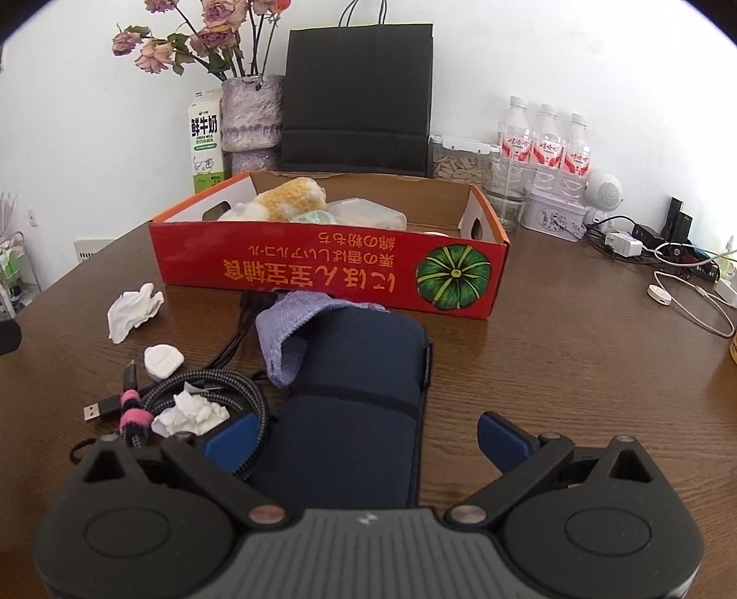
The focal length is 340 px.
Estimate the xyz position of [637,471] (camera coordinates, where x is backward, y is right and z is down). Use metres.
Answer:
(-0.064, 0.070, 0.036)

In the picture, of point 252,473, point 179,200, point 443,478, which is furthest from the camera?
point 179,200

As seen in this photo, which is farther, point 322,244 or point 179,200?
point 179,200

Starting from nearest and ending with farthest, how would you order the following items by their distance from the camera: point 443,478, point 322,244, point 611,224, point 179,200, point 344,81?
point 443,478 → point 322,244 → point 344,81 → point 611,224 → point 179,200

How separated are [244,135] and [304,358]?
527 mm

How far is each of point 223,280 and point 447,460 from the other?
24.6 cm

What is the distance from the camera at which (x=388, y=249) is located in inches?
10.00

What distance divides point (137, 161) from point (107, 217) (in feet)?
0.851

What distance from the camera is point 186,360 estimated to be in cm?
22.4

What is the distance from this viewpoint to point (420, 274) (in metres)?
0.263

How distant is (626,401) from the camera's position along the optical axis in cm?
20.6

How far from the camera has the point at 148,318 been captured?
10.37 inches

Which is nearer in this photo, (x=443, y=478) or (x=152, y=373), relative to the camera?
(x=443, y=478)

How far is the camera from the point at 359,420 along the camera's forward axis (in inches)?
5.98

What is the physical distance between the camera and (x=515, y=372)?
0.231 metres

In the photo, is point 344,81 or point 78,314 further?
point 344,81

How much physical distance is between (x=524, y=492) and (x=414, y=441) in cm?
9.4

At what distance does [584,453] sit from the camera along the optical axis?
7.7 cm

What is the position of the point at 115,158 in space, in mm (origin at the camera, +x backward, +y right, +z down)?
(-689, -734, -504)

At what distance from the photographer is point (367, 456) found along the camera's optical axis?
0.463 ft

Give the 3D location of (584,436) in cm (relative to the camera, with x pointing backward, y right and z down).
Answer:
(-18.2, 13.8, 6.7)

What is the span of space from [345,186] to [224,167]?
333 millimetres

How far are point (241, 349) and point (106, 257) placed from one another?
1.147 feet
